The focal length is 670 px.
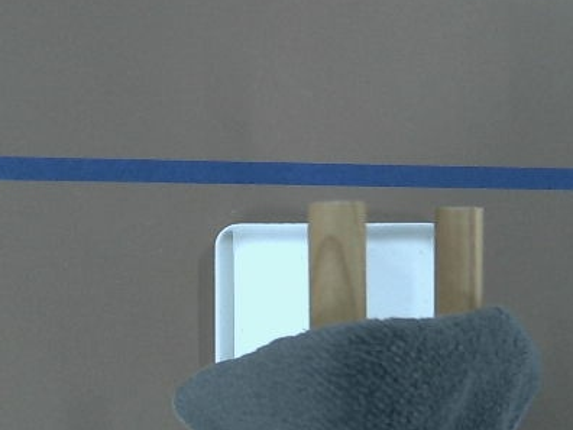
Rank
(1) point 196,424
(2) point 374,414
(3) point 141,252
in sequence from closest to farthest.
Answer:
(2) point 374,414 < (1) point 196,424 < (3) point 141,252

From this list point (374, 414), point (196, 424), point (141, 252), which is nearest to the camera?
point (374, 414)

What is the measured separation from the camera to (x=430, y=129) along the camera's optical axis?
1.007 feet

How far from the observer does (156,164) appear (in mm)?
300

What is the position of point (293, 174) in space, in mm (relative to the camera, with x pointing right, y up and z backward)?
(3, 18, -303)

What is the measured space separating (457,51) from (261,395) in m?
0.218

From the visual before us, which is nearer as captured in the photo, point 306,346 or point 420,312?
point 306,346

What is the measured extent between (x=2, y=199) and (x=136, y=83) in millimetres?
76

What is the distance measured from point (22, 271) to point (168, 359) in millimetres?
73

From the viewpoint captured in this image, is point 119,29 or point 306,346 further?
point 119,29

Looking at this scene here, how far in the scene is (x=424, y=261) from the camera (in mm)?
303

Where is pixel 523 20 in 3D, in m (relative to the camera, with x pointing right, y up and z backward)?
(0.110, 0.090, -0.312)

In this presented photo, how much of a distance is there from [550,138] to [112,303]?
0.213m

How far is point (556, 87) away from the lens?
0.311m

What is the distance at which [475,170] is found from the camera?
0.307 metres

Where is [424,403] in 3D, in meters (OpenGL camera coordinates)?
(0.027, -0.036, -0.127)

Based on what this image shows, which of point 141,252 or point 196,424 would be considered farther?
point 141,252

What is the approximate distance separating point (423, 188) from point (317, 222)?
0.156m

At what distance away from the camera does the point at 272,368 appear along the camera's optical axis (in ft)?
0.469

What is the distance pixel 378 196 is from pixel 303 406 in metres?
0.181

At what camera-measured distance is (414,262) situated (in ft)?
0.992

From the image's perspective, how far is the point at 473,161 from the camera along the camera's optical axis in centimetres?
30.7

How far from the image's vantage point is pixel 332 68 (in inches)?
12.05
